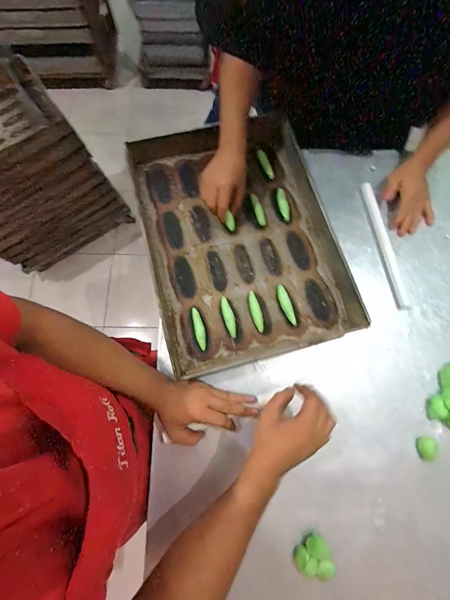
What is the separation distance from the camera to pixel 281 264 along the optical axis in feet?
1.910

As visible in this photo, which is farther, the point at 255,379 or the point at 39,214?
the point at 39,214

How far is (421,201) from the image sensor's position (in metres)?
0.568

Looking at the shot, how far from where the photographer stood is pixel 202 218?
0.600 m

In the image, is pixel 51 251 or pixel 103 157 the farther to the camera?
pixel 103 157

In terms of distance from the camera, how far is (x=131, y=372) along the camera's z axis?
1.438ft

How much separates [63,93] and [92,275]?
0.918 m

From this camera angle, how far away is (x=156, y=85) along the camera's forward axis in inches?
57.99

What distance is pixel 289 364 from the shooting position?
20.90 inches

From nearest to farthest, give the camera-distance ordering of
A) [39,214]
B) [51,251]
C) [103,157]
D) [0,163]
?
[0,163] < [39,214] < [51,251] < [103,157]

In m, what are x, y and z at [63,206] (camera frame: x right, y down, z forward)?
(-0.633, -0.367, 1.082)

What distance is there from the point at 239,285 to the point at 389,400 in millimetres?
354

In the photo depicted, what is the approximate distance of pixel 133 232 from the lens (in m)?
1.421

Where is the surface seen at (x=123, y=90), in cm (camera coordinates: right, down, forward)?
(-56.9, -117.0, 153.9)

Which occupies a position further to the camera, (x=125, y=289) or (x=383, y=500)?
(x=125, y=289)

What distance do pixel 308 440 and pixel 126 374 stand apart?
285 millimetres

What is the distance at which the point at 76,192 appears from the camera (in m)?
1.074

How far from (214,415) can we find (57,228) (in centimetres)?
110.2

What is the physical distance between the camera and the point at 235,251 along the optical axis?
58.3 centimetres

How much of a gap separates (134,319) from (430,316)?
1365 millimetres

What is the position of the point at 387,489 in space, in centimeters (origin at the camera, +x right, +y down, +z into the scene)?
(28.0, 32.7, 47.5)

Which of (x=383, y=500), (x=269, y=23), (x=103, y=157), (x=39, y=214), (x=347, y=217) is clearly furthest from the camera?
(x=103, y=157)

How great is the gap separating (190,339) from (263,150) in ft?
1.431
